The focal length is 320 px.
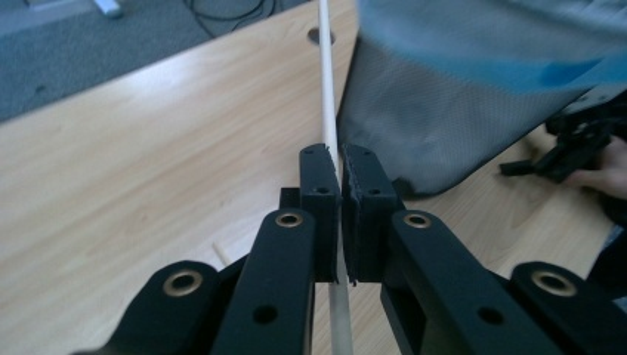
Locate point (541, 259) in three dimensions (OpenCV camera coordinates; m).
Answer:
(0.289, 0.104, 0.403)

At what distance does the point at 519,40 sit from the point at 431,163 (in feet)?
0.544

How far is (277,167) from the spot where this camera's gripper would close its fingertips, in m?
0.301

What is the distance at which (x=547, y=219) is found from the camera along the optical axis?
17.07 inches

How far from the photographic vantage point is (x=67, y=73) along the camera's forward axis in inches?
46.07

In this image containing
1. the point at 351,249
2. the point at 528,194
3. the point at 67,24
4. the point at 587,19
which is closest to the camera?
the point at 351,249

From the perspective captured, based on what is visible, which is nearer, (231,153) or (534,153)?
(231,153)

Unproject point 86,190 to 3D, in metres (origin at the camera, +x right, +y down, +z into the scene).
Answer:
(-0.254, 0.014, 0.356)

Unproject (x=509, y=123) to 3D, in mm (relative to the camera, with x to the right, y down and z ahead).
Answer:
(167, -46, 273)

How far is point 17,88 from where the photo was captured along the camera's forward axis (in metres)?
1.109

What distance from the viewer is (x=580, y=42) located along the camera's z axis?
0.593 ft

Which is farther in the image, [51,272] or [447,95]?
[51,272]

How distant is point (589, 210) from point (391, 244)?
0.531 meters

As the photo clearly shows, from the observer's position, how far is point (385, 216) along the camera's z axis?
8.4 centimetres

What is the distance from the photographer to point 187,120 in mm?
422

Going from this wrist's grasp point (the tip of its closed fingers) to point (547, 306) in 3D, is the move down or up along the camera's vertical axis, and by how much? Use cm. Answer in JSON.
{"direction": "down", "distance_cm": 2.0}

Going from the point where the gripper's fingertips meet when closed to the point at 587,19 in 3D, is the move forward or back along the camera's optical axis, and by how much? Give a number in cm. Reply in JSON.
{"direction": "forward", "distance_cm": 6.1}

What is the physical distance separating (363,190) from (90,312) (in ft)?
1.094

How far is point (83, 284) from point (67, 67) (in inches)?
48.37

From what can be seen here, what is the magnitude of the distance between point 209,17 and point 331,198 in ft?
5.267

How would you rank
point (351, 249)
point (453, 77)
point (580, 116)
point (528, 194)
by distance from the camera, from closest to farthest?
point (351, 249) < point (453, 77) < point (580, 116) < point (528, 194)

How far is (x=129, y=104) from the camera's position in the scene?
0.420 meters

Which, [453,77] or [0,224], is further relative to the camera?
[0,224]

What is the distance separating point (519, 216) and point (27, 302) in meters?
0.563

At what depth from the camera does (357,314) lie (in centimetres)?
33.7

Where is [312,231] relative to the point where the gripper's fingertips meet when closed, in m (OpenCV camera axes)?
(-0.010, 0.010, -0.038)

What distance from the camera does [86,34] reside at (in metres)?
1.276
